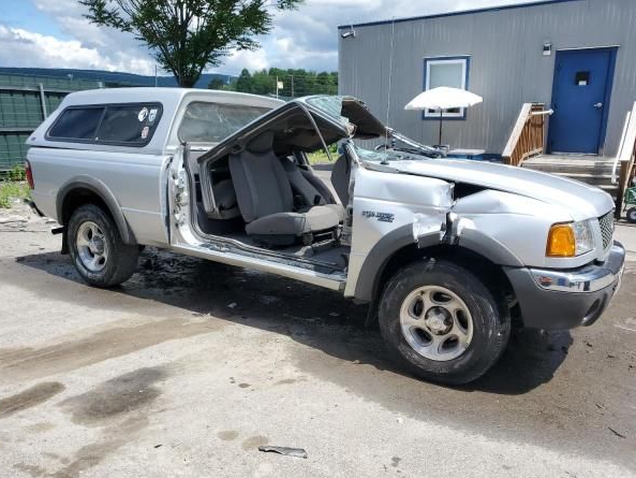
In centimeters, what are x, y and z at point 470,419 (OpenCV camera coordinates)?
(89, 105, 324)

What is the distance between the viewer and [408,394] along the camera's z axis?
351cm

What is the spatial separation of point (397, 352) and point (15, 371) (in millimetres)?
2575

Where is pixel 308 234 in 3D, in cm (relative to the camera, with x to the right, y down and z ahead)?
(-8, -4, 492)

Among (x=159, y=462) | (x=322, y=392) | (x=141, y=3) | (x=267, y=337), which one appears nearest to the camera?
(x=159, y=462)

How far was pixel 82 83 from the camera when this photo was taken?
14.8 meters

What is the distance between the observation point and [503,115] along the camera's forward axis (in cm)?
1359

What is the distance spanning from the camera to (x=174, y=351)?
4137 mm

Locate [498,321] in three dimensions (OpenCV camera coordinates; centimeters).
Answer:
(109, 50, 337)

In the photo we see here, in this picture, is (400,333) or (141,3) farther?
(141,3)

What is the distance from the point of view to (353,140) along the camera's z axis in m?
4.26

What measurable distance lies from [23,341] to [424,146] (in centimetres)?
363

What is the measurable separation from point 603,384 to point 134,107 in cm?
456

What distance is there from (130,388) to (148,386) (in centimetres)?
11

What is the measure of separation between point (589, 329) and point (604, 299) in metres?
1.49

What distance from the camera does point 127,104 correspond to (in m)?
5.38

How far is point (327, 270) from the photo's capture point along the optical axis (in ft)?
13.8

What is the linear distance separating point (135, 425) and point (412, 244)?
77.8 inches

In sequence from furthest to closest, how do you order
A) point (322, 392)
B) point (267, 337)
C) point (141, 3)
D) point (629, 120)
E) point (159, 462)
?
point (141, 3)
point (629, 120)
point (267, 337)
point (322, 392)
point (159, 462)

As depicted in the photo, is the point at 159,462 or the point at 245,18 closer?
the point at 159,462

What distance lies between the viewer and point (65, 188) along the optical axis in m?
5.55

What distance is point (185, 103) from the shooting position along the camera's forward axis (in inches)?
202
